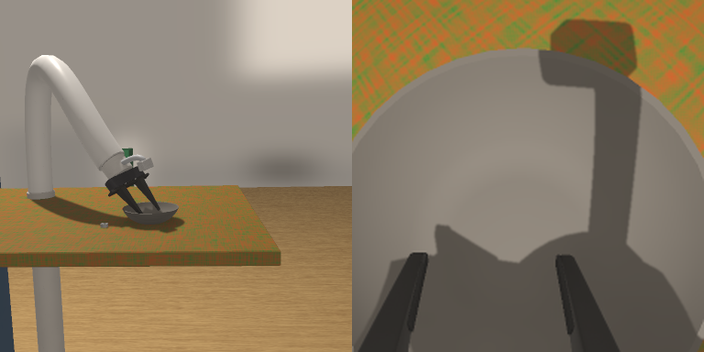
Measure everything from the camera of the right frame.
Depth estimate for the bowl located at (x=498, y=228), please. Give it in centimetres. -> 12.7
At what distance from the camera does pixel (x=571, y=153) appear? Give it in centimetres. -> 12.4
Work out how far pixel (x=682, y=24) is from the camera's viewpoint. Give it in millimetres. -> 135
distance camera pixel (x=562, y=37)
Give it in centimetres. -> 14.0
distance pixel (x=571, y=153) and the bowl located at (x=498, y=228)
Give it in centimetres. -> 4.1
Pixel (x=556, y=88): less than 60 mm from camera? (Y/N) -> N
